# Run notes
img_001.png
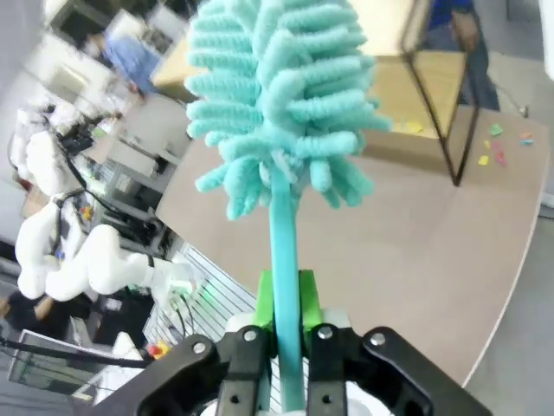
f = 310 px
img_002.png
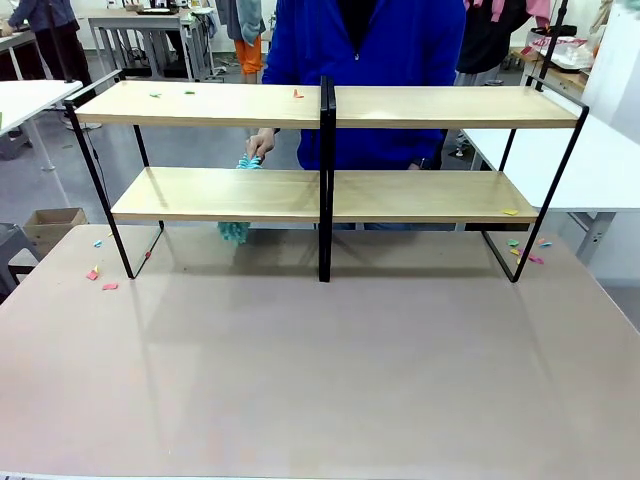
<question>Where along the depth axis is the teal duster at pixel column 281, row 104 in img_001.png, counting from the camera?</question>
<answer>9.6 centimeters</answer>
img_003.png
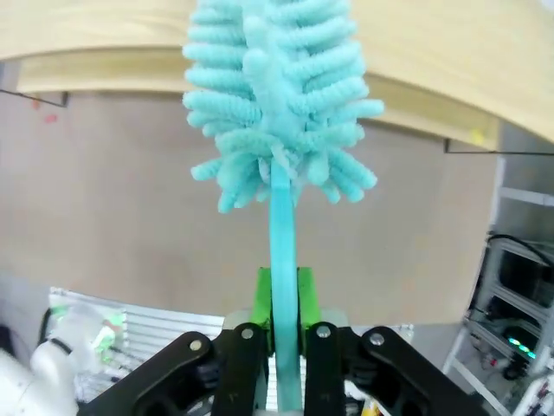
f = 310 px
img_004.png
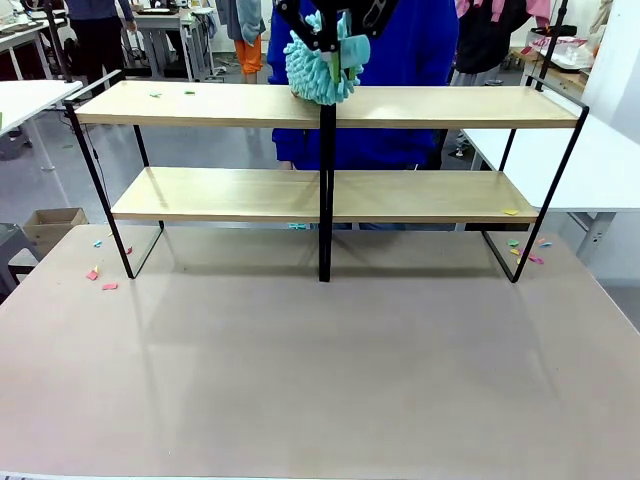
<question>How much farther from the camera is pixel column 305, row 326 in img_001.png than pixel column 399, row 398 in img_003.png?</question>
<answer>2.5 centimeters</answer>
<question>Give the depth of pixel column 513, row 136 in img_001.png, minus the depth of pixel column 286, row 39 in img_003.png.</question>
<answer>38.6 centimeters</answer>
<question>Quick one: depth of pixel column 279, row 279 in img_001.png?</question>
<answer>11.0 centimeters</answer>
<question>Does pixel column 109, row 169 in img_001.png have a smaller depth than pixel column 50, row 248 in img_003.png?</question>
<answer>no</answer>
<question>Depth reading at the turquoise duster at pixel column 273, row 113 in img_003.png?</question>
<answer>10.2 centimeters</answer>
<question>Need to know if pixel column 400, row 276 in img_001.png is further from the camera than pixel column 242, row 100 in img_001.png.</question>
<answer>yes</answer>
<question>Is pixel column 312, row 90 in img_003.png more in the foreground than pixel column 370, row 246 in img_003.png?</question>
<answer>yes</answer>
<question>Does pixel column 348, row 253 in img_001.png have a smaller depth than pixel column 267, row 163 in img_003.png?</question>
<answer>no</answer>
